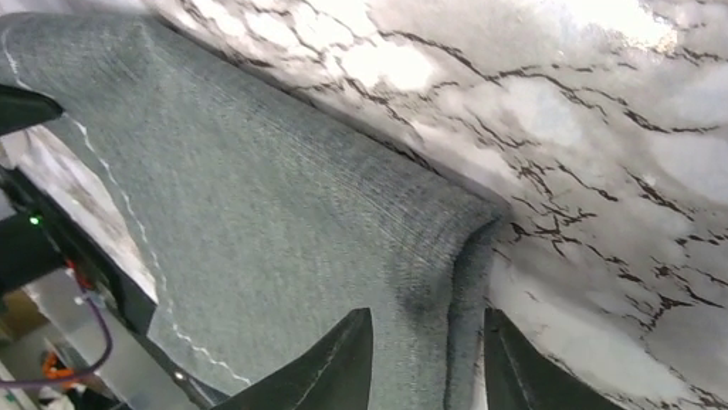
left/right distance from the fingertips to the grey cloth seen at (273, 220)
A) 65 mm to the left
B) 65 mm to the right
A)

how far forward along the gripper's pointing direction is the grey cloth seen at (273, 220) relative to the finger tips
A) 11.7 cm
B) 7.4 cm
B)

